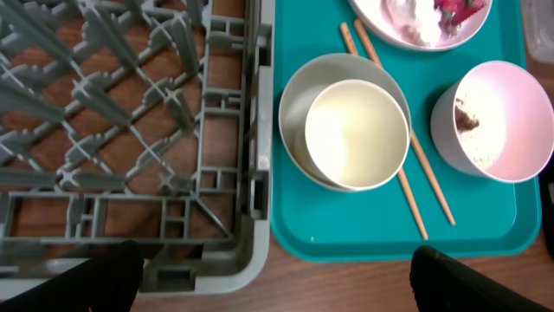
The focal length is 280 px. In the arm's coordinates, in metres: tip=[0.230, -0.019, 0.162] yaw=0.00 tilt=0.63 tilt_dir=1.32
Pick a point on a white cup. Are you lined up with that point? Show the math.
White cup: at (352, 137)
Spot straight below the gripper: (253, 233)
Gap right in the picture ~ 0.069 m
Gap up in the picture ~ 0.063 m
Picture right, in the arm's axes = (cos(yaw), sin(yaw)) = (cos(0.00), sin(0.00)) = (1.000, 0.000)
Picture up, in the arm's axes = (-sin(yaw), cos(yaw)) = (0.000, 1.000)
Move = gap right * picture right + gap up * picture up = 0.069 * (1.000, 0.000) + 0.063 * (0.000, 1.000) = (0.069, 0.063) m
Target = tip + move = (0.230, -0.019) + (0.069, 0.063) = (0.299, 0.044) m
Distance to move = sqrt(0.069**2 + 0.063**2) = 0.093 m
Lined up (within 0.02 m)? 0.093 >= 0.02, so no
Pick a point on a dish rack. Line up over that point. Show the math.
Dish rack: at (202, 263)
Spot straight below the gripper: (253, 233)
Gap right in the picture ~ -0.029 m
Gap up in the picture ~ -0.023 m
Picture right, in the arm's axes = (cos(yaw), sin(yaw)) = (cos(0.00), sin(0.00)) = (1.000, 0.000)
Picture up, in the arm's axes = (-sin(yaw), cos(yaw)) = (0.000, 1.000)
Move = gap right * picture right + gap up * picture up = -0.029 * (1.000, 0.000) + (-0.023) * (0.000, 1.000) = (-0.029, -0.023) m
Target = tip + move = (0.230, -0.019) + (-0.029, -0.023) = (0.201, -0.042) m
Distance to move = sqrt((-0.029)**2 + (-0.023)**2) = 0.037 m
Lined up before moving (within 0.02 m)? 0.037 >= 0.02, so no
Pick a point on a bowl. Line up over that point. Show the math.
Bowl: at (500, 151)
Spot straight below the gripper: (253, 233)
Gap right in the picture ~ 0.275 m
Gap up in the picture ~ 0.074 m
Picture right, in the arm's axes = (cos(yaw), sin(yaw)) = (cos(0.00), sin(0.00)) = (1.000, 0.000)
Picture up, in the arm's axes = (-sin(yaw), cos(yaw)) = (0.000, 1.000)
Move = gap right * picture right + gap up * picture up = 0.275 * (1.000, 0.000) + 0.074 * (0.000, 1.000) = (0.275, 0.074) m
Target = tip + move = (0.230, -0.019) + (0.275, 0.074) = (0.505, 0.055) m
Distance to move = sqrt(0.275**2 + 0.074**2) = 0.285 m
Lined up before moving (within 0.02 m)? 0.285 >= 0.02, so no
